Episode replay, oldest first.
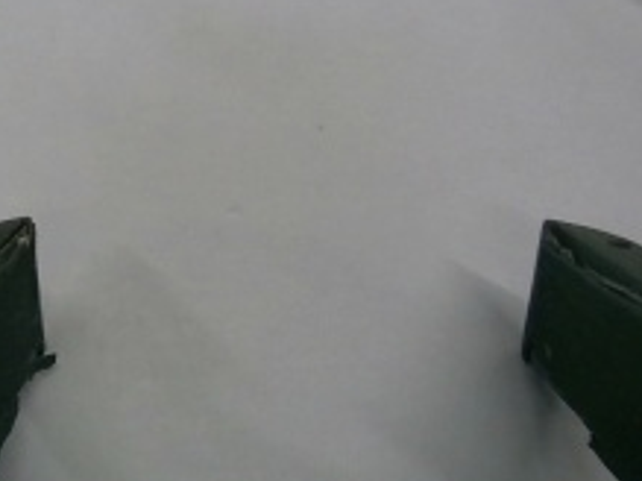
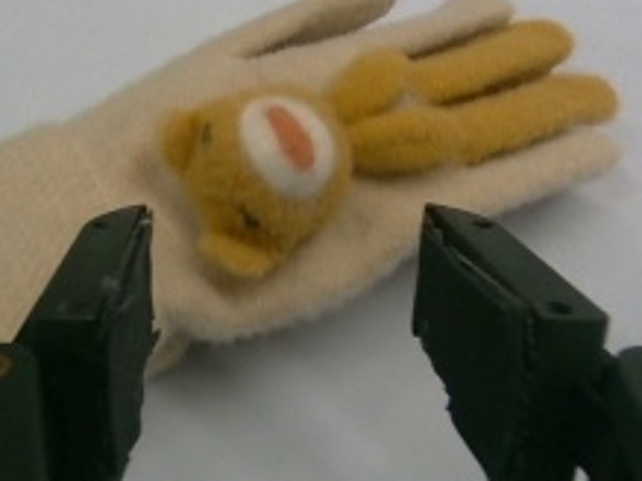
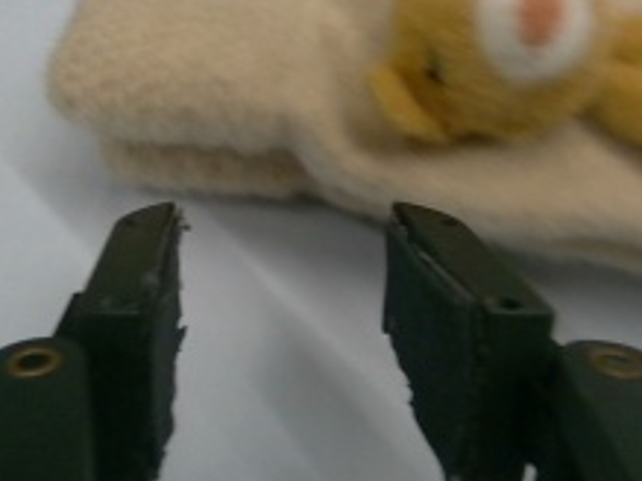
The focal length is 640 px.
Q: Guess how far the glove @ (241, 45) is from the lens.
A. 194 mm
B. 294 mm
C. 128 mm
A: C
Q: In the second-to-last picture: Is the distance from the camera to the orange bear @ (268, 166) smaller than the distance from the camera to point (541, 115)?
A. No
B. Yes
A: B
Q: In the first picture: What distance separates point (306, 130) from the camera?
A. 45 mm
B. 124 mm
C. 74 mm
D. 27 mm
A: B
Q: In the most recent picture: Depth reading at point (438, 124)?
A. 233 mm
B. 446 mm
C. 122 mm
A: C
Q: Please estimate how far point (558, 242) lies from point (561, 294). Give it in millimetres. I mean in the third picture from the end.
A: 7 mm
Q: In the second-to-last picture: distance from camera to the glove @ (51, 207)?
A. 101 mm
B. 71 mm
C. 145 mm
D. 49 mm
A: C
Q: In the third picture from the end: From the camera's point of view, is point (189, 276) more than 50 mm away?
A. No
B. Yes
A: B
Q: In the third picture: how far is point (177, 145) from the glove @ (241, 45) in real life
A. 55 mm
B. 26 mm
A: B
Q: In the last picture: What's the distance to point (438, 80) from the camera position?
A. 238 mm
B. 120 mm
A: B
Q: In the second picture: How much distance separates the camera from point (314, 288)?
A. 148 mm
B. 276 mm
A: A
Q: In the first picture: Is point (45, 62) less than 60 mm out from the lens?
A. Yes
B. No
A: B
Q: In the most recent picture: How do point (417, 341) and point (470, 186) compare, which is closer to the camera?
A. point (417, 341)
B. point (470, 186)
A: A
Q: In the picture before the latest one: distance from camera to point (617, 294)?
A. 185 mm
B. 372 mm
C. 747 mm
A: A
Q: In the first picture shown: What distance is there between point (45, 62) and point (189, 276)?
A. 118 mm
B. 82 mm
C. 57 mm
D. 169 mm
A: C
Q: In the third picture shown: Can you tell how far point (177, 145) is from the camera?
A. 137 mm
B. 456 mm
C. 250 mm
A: A
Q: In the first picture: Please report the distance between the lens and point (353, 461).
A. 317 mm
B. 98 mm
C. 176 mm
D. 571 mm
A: B
